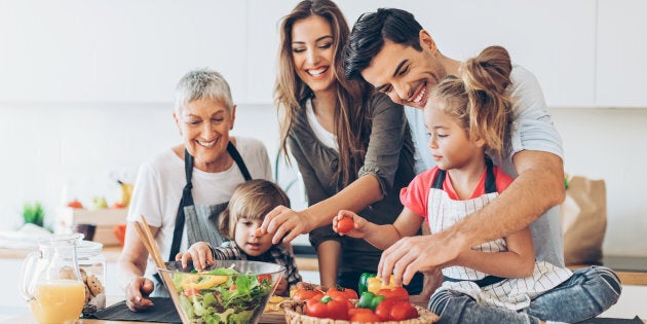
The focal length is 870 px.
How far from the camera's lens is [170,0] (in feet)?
12.0

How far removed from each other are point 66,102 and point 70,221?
0.63 m

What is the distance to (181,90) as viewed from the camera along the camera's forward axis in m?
2.43

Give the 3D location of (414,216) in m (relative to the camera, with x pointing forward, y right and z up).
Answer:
(2.20, 0.23, -0.14)

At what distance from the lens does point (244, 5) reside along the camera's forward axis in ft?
11.8

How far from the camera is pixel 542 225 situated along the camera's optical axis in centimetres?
210

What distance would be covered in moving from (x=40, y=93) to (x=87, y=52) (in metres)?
0.28

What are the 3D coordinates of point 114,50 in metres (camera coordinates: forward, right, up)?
(3.72, -0.90, 0.48)

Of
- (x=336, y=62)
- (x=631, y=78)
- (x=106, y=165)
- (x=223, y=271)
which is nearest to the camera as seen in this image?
(x=223, y=271)

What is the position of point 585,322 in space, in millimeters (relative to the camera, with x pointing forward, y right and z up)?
(1902, 576, -352)

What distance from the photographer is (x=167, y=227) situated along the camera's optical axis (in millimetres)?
2490

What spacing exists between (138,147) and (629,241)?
2280mm

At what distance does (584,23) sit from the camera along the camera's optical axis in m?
3.38

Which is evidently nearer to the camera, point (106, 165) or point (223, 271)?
point (223, 271)

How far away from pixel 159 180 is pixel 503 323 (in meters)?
1.15

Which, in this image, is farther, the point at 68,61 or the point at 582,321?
the point at 68,61

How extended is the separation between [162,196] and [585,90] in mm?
1803

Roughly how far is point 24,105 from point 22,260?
941mm

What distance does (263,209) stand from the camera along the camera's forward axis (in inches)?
92.1

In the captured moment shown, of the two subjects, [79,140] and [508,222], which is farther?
[79,140]

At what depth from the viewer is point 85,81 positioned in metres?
3.77

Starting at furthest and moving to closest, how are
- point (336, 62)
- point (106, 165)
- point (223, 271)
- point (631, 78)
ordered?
point (106, 165)
point (631, 78)
point (336, 62)
point (223, 271)

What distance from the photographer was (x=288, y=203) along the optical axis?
2.46m
